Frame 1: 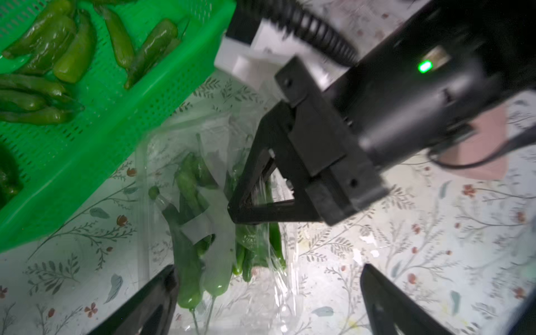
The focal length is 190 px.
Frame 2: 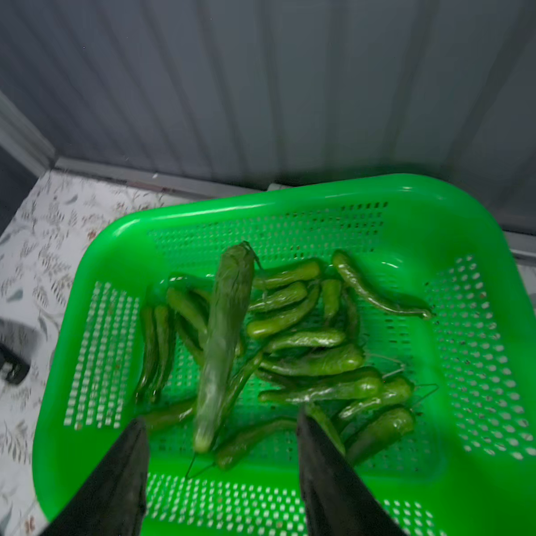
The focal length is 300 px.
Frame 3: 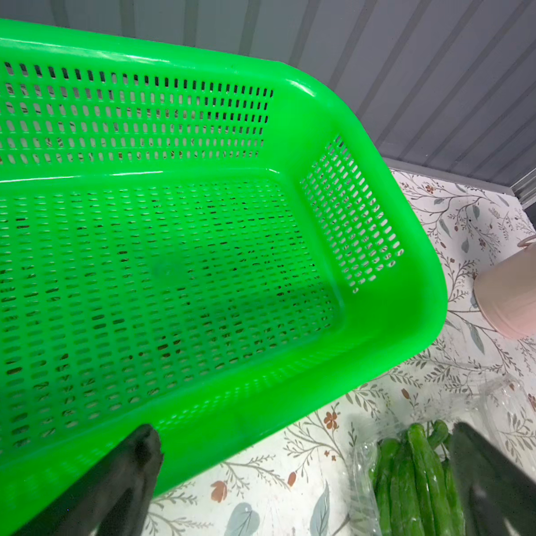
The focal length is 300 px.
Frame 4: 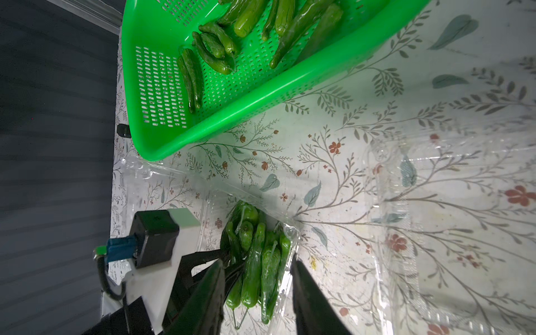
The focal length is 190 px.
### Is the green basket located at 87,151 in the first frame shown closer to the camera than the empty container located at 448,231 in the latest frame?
Yes.

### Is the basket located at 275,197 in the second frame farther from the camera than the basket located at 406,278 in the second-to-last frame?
Yes.

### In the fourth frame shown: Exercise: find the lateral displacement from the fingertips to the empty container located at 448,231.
Right by 17 cm.

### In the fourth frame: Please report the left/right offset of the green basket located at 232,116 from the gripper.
Left by 3 cm.

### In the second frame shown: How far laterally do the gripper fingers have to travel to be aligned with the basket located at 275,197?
Right by 5 cm.

